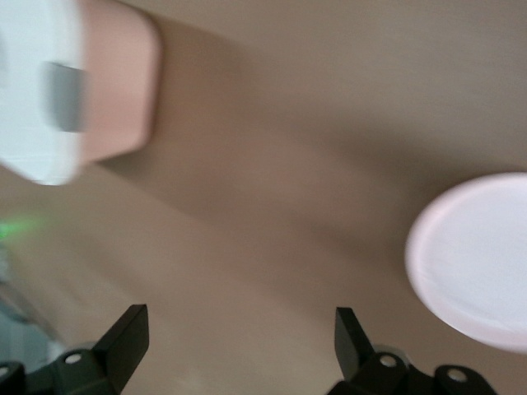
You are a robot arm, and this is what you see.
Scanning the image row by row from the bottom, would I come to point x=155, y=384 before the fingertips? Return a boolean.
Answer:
true
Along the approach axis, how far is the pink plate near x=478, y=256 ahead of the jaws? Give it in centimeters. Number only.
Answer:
16.7
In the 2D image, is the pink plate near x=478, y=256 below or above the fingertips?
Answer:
above
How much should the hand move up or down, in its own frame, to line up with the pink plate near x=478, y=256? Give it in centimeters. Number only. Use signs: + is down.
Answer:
2.1
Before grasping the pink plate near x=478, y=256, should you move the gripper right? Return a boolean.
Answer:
true
